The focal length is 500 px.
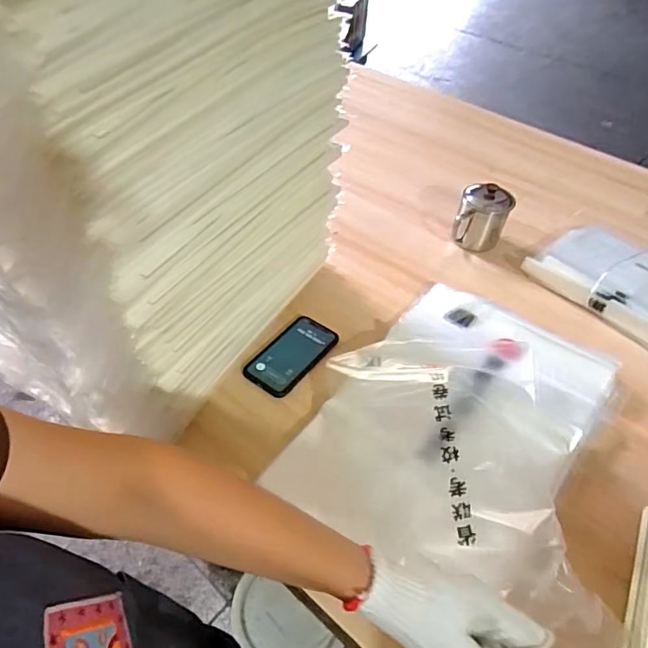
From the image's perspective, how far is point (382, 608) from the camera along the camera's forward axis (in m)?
0.355

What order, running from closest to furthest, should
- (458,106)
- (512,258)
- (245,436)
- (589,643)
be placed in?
1. (589,643)
2. (245,436)
3. (512,258)
4. (458,106)

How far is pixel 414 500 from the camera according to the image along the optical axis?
565 millimetres

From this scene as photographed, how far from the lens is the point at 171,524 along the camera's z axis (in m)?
0.363

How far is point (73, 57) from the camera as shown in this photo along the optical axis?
11.82 inches

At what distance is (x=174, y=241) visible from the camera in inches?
18.06

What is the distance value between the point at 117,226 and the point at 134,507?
222 millimetres

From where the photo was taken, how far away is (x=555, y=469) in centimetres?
63.8

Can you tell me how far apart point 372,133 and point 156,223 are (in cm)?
90.8

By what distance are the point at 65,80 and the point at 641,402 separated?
78.7cm

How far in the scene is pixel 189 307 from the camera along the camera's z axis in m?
0.543

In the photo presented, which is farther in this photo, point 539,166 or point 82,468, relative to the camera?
point 539,166

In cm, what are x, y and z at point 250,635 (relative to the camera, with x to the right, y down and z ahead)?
(-15.6, 65.9, 99.9)

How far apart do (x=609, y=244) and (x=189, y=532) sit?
0.876 m

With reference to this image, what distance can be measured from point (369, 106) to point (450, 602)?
3.997 ft

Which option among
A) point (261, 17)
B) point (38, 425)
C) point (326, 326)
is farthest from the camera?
point (326, 326)

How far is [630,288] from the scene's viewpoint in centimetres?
84.1

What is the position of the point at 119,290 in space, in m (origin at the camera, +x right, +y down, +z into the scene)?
(-0.184, -0.029, 0.433)

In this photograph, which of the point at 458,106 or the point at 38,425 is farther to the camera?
the point at 458,106

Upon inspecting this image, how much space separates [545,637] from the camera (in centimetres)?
35.5

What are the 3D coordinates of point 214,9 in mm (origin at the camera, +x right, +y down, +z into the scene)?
(-84, -235, 383)

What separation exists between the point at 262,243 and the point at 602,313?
0.571 metres

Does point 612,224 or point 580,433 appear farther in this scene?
point 612,224
